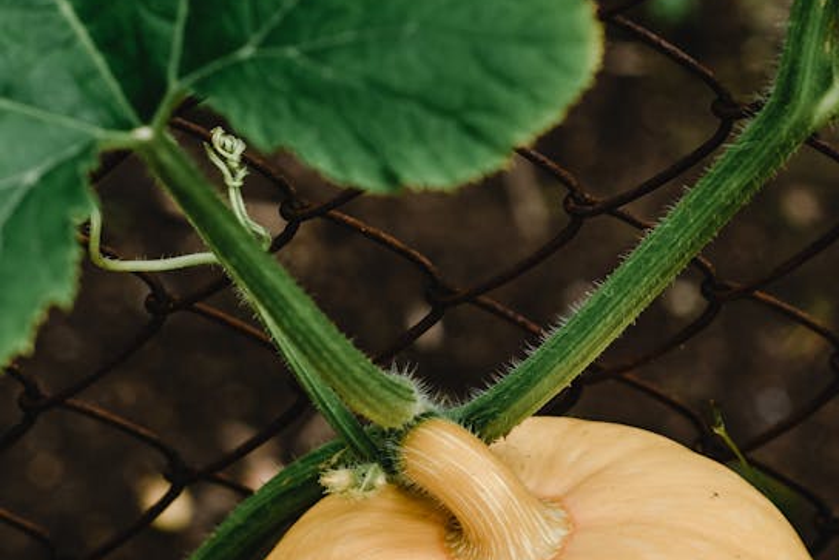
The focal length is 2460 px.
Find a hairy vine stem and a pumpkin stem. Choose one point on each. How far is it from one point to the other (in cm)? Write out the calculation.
Hairy vine stem: pixel (281, 296), depth: about 69.2 cm
Pumpkin stem: pixel (483, 500), depth: about 74.3 cm
Gap across the image: about 7.8 cm
Depth gap = 74.3 - 69.2 = 5.1 cm
Total distance = sqrt(gap across the image^2 + depth gap^2) = sqrt(7.8^2 + 5.1^2) = 9.3 cm
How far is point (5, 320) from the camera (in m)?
0.625
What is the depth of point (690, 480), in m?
0.788
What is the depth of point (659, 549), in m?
0.753
